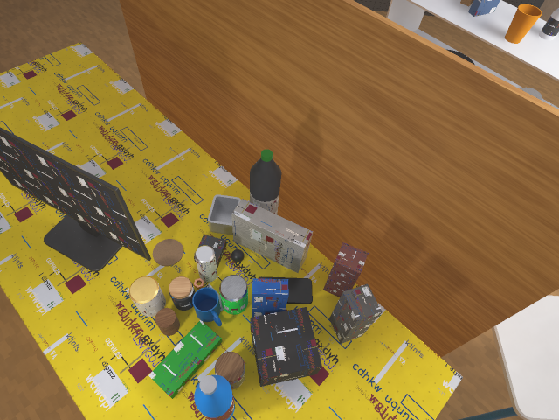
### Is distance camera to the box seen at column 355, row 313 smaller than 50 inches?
yes

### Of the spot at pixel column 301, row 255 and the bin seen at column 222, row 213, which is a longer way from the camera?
bin seen at column 222, row 213

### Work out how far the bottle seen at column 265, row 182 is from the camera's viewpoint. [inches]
40.3

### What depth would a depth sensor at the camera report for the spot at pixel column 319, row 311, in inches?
42.4

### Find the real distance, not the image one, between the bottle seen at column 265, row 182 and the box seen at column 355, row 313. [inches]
15.9

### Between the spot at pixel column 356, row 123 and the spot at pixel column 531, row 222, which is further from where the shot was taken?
spot at pixel column 356, row 123

